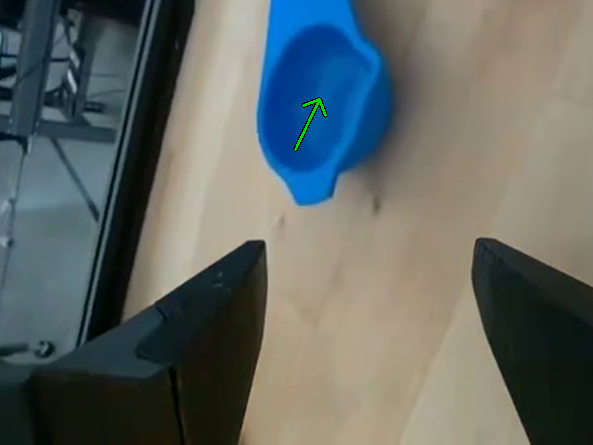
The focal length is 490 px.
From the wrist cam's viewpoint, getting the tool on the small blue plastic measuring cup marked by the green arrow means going up.
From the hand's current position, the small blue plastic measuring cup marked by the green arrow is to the left.
